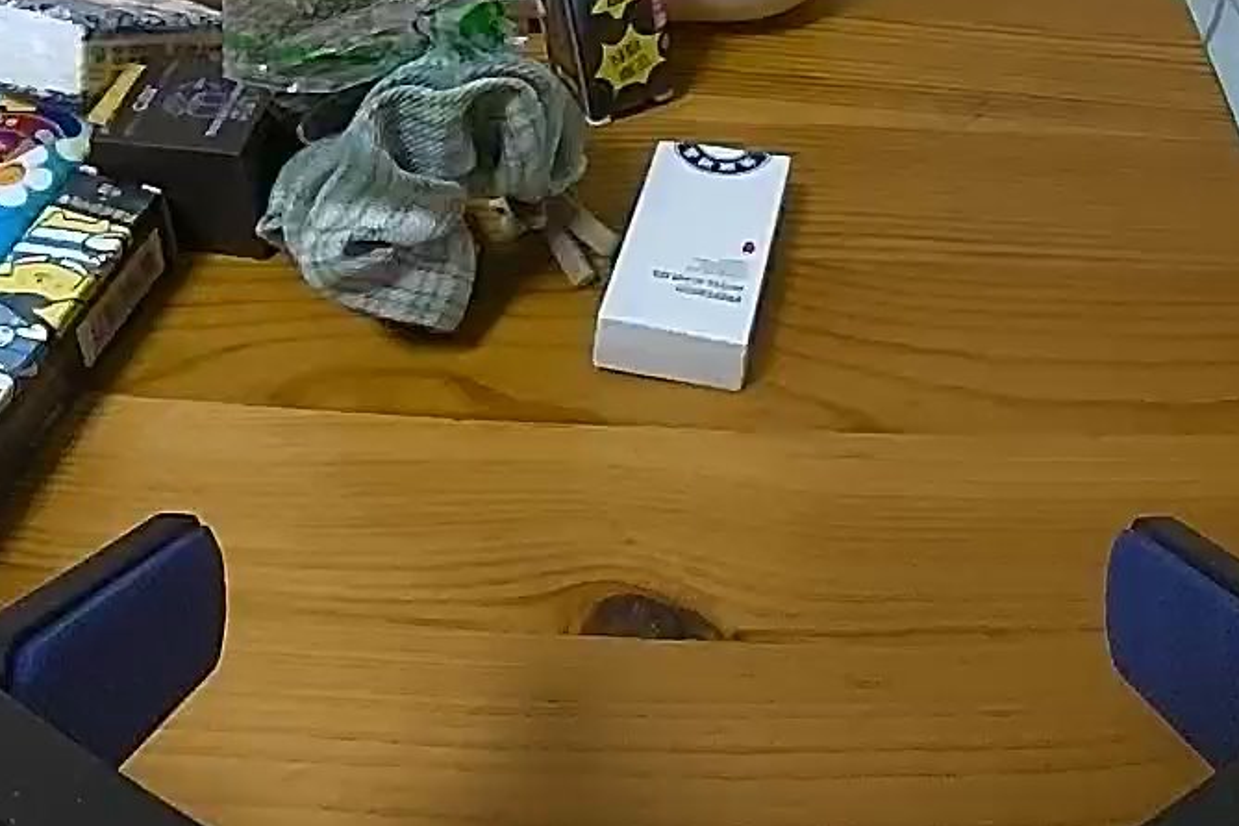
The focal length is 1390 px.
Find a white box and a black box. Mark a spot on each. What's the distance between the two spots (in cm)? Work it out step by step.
White box: pixel (699, 265), depth ≈ 29.0 cm
Black box: pixel (199, 141), depth ≈ 29.5 cm
Gap across the image ≈ 11.4 cm
Depth gap = 29.5 − 29.0 = 0.5 cm
Straight-line distance = √(gap across the image² + depth gap²) = √(11.4² + 0.5²) = 11.4 cm
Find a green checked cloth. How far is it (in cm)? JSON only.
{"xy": [421, 206], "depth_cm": 26.7}
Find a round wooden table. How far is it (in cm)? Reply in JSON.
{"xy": [884, 484], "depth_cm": 26.7}
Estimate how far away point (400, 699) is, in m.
0.230
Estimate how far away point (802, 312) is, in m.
0.302
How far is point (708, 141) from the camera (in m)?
0.343
